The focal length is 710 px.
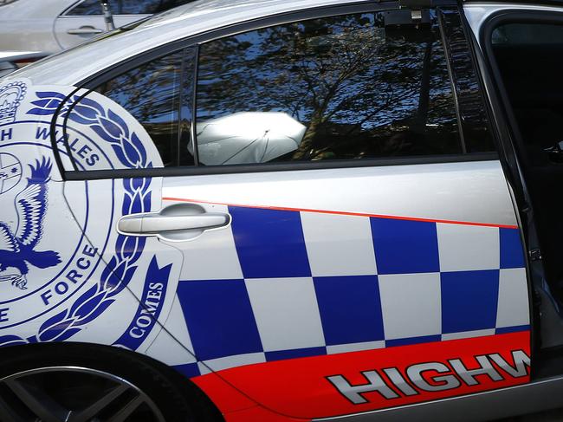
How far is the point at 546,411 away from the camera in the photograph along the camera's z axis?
2127mm

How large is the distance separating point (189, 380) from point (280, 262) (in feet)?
1.17

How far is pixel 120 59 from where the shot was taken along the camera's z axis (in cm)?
166

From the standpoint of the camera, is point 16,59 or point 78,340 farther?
point 16,59

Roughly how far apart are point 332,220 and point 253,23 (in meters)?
0.52

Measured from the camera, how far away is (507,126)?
68.2 inches

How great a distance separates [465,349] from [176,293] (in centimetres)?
69

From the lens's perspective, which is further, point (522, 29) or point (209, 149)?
point (522, 29)

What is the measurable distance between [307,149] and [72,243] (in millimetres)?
565

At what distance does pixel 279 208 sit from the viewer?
1554mm

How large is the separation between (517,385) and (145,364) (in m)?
0.90

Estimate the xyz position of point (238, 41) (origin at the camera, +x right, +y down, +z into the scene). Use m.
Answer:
(-0.10, -0.40, 1.68)

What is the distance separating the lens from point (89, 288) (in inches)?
60.0

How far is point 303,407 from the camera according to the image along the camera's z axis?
1661 millimetres

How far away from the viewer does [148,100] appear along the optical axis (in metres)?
1.63

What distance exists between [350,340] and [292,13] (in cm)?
79

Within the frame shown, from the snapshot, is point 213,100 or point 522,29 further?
point 522,29

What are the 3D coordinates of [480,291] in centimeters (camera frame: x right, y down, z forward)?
(46, 18, 162)

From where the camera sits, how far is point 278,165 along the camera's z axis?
1609mm

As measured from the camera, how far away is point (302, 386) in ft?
5.36

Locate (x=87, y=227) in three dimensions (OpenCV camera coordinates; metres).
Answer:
(-0.42, 0.04, 1.52)
